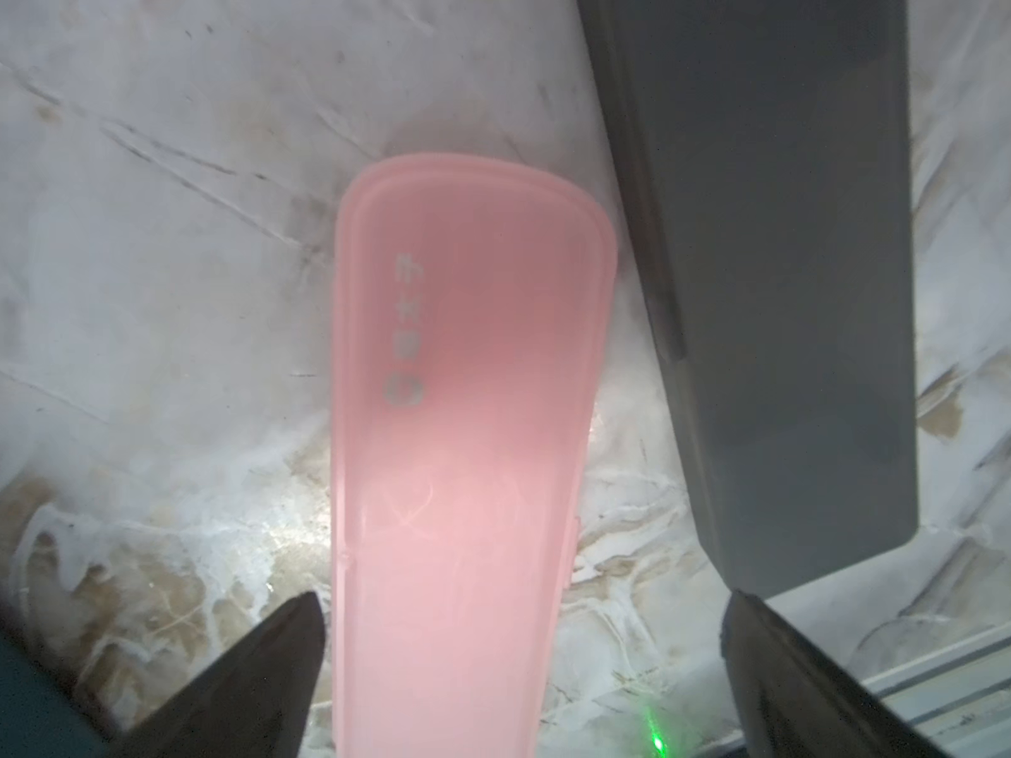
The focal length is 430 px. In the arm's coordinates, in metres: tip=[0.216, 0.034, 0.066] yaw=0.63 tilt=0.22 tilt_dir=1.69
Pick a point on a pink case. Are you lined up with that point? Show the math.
Pink case: at (472, 246)
Spot straight below the gripper: (512, 504)
Error right in the image: about -0.011 m
Error up in the image: about 0.075 m
Image right, in the arm's axes = (cos(yaw), sin(yaw)) = (cos(0.63), sin(0.63)) = (0.808, 0.589)
Image up, in the arm's axes = (-sin(yaw), cos(yaw)) = (-0.589, 0.808)
Move = error right * image right + error up * image up = -0.011 * (0.808, 0.589) + 0.075 * (-0.589, 0.808) = (-0.053, 0.054) m
Target = tip + move = (0.216, 0.034) + (-0.053, 0.054) = (0.163, 0.088) m
Distance to move = sqrt((-0.053)^2 + 0.054^2) = 0.076 m
Lined up (within 0.02 m)? 0.076 >= 0.02, so no
